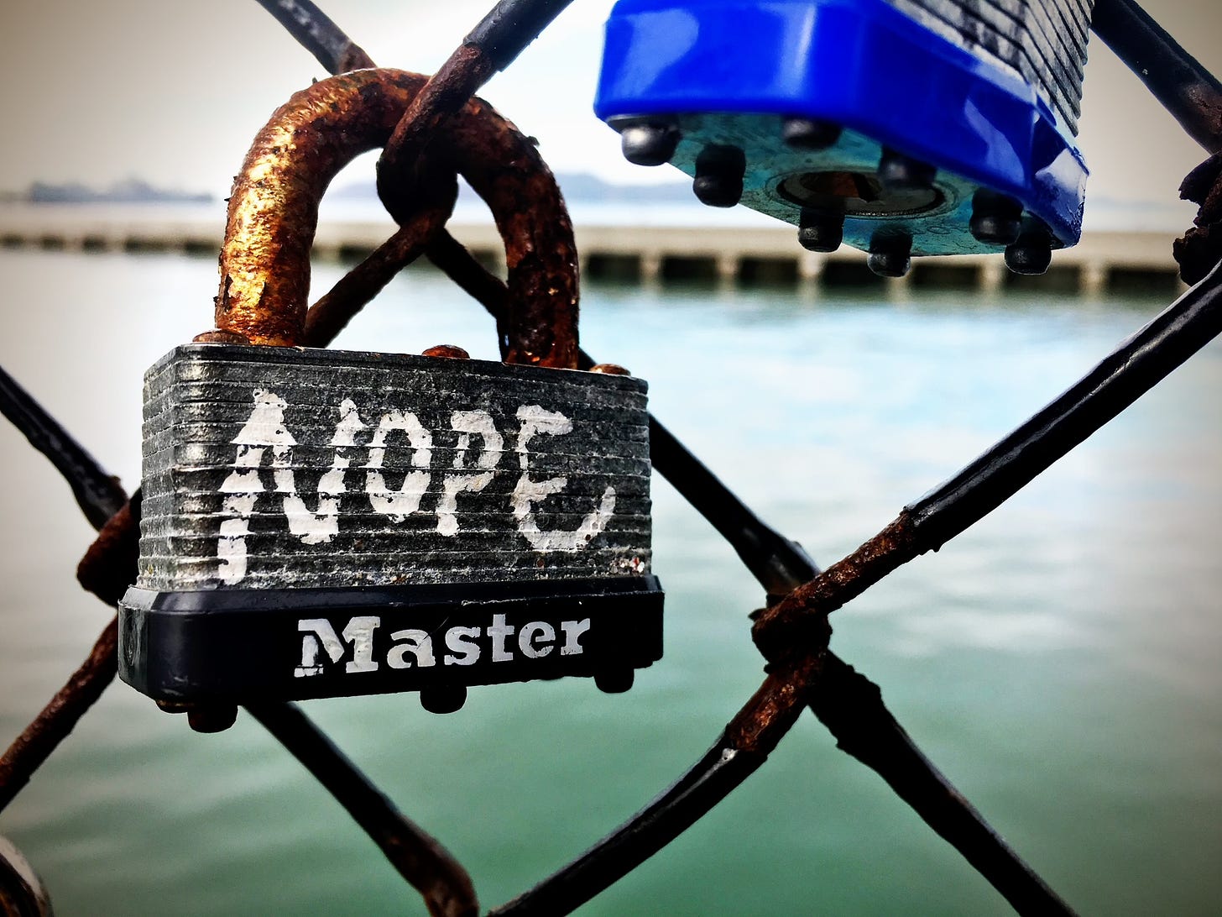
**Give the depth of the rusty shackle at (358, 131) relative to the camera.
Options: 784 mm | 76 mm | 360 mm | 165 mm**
165 mm

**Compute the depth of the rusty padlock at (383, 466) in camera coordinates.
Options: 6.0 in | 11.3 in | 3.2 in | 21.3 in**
6.0 in

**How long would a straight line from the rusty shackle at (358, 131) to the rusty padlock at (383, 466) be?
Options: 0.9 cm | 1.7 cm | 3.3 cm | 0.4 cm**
3.3 cm

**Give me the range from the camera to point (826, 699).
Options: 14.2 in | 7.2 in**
7.2 in

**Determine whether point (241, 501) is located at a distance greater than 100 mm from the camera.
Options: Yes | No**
Yes

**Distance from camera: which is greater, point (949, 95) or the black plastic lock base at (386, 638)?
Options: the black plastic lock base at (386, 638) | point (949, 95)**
the black plastic lock base at (386, 638)

